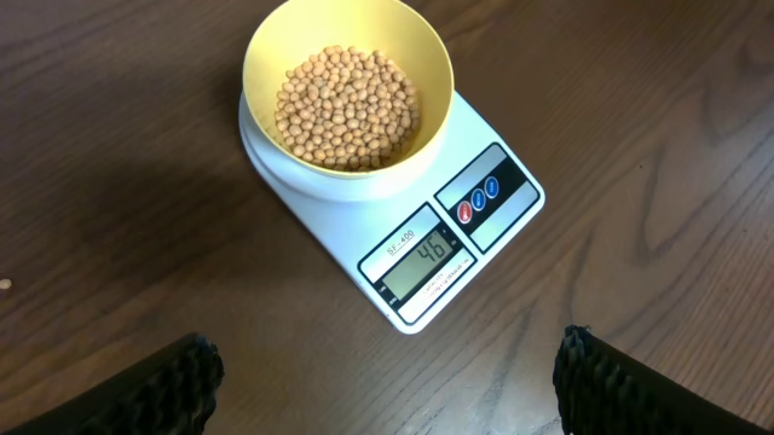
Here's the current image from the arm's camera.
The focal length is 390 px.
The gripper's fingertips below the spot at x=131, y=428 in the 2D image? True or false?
False.
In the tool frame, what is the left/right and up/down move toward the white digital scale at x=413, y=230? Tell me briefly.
Go 16 mm to the right and 54 mm down.
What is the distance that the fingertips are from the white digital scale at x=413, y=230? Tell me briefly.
roughly 177 mm
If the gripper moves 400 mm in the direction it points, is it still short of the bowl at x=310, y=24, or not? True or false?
False.
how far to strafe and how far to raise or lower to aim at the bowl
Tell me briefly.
Roughly 49 mm to the left and 73 mm up.
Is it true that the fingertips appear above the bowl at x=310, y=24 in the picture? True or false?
False.
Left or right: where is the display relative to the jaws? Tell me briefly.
Right for the display.
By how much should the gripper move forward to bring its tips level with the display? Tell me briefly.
The display: 162 mm.
